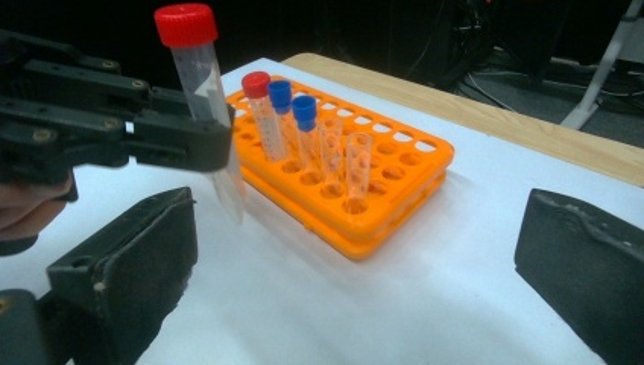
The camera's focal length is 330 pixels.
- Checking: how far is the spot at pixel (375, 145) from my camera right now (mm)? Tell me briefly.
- Maybe 280 mm.
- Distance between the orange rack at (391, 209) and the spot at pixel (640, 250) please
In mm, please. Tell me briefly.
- Looks like 171 mm.
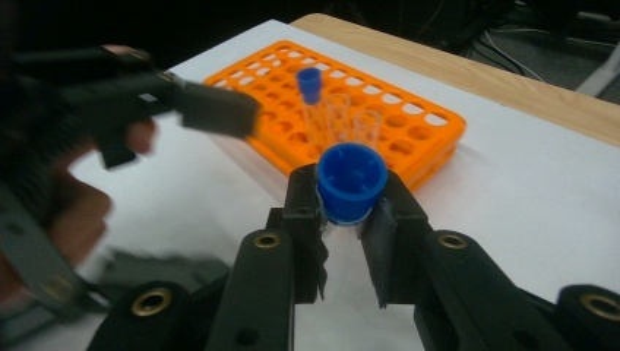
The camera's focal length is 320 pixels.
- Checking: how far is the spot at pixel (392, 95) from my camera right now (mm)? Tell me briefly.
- Maybe 288 mm.
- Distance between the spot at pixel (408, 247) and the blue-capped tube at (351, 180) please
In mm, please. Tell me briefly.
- Looks like 28 mm.
